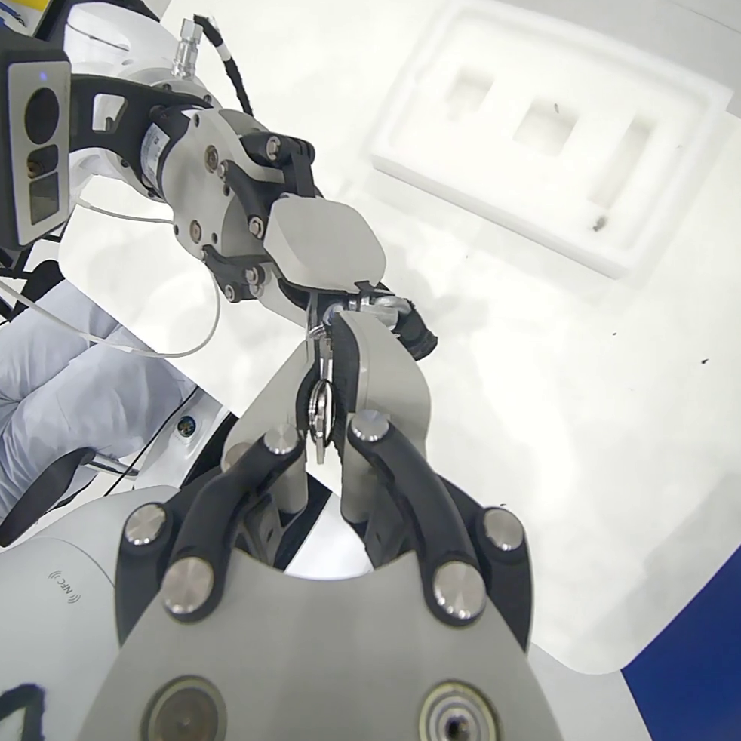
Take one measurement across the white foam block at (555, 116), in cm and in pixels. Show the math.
Physical size ≈ 21.7 cm
Opposite edges: (505, 226), (594, 33)
Size in pixels = sqrt((594 - 505)^2 + (226 - 33)^2) = 213 px
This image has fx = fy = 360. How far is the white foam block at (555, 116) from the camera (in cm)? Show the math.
Distance = focal length * physical size / size in pixels = 360 * 21.7 / 213 = 36.7 cm
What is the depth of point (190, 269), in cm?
53.1
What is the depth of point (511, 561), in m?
0.063
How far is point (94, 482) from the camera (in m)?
0.853
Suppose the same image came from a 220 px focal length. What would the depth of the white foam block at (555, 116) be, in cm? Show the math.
Distance = focal length * physical size / size in pixels = 220 * 21.7 / 213 = 22.4 cm
